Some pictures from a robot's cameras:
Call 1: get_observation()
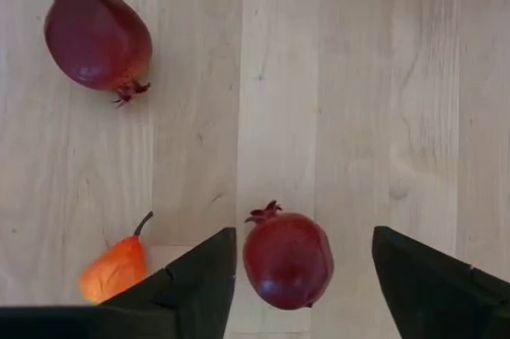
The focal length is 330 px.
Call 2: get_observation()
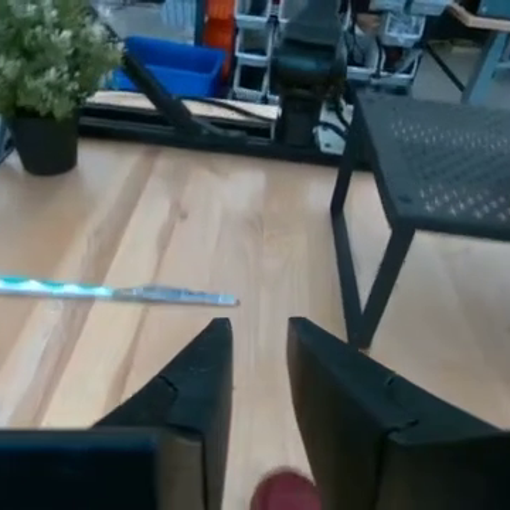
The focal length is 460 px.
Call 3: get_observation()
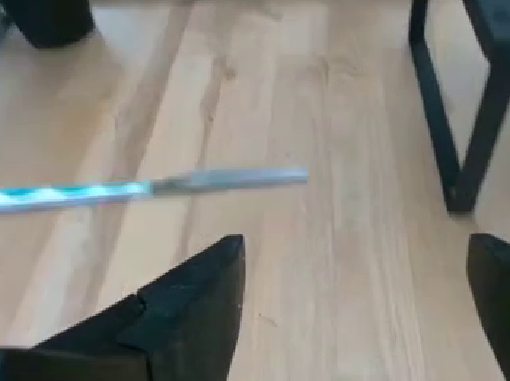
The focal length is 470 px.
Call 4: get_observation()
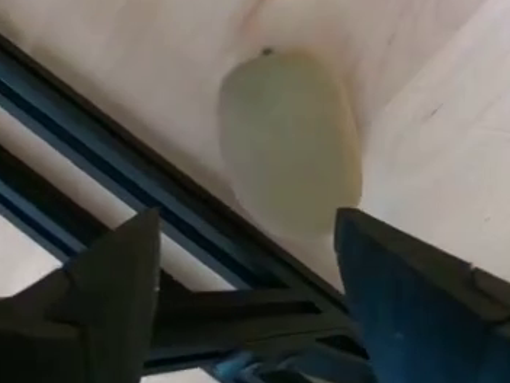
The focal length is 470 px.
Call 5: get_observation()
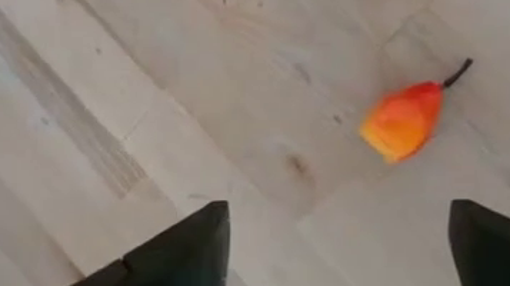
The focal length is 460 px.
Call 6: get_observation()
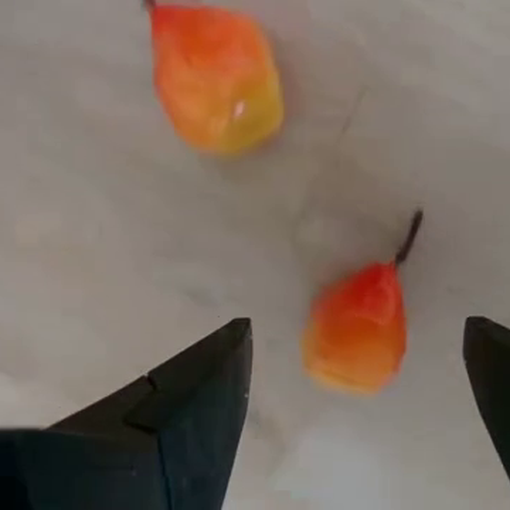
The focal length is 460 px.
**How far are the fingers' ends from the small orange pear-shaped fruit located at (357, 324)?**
13 millimetres

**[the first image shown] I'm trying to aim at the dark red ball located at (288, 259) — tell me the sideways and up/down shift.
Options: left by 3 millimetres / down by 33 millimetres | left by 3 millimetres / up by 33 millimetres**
left by 3 millimetres / down by 33 millimetres

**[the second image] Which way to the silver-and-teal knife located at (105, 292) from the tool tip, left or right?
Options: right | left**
left

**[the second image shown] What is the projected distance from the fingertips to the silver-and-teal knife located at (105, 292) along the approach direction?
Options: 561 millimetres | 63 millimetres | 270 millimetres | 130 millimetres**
270 millimetres

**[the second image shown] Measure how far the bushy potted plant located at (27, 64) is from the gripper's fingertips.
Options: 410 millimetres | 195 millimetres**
410 millimetres

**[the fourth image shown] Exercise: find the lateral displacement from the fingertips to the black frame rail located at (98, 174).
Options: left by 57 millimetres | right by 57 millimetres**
left by 57 millimetres

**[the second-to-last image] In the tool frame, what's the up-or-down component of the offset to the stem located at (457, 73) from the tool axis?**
Up by 15 millimetres

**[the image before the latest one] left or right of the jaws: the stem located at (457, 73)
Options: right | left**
right

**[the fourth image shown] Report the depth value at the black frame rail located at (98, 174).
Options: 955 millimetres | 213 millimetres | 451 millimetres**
213 millimetres

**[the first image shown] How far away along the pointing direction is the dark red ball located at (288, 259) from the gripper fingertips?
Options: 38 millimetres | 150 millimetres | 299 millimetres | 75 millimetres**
38 millimetres

